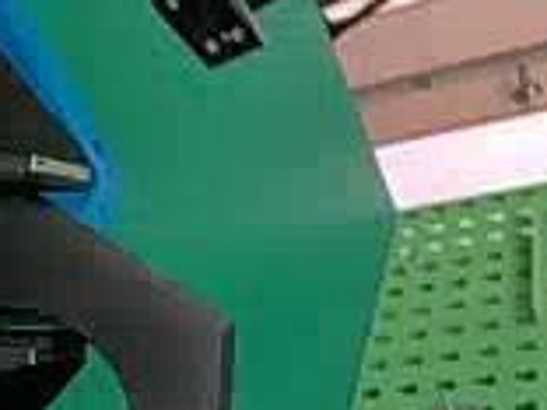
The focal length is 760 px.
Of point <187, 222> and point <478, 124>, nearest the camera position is point <187, 222>.
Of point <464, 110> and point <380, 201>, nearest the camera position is point <380, 201>.
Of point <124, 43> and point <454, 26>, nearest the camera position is point <124, 43>.
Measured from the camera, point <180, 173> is 71 cm away.
